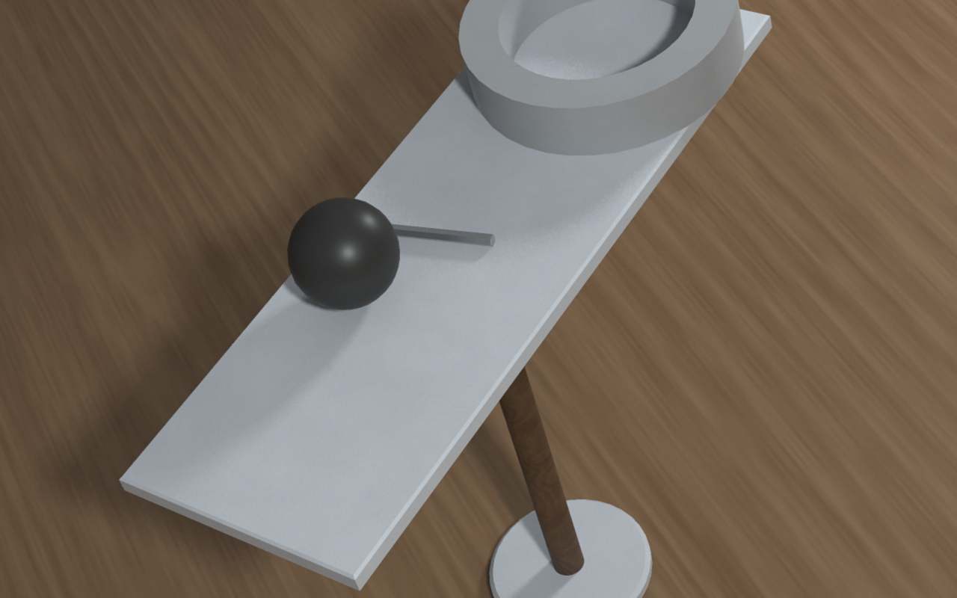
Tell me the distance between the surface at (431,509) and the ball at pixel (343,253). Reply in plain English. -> It's about 0.26 m.
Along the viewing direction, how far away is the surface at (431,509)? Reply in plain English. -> 0.95 m from the camera.
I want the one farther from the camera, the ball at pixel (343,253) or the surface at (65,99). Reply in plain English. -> The farther one is the surface at (65,99).
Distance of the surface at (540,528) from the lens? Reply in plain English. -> Estimated at 0.88 m.
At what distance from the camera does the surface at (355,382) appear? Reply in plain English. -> The surface at (355,382) sits about 0.72 m away.
